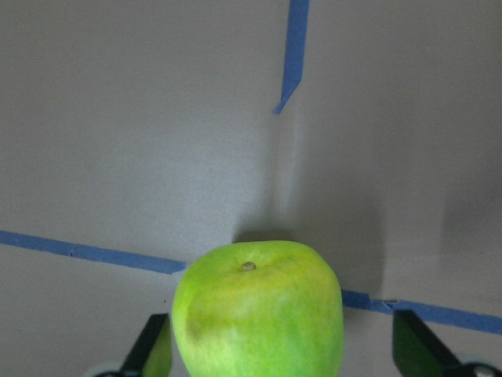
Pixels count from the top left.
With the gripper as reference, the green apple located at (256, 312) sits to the left.
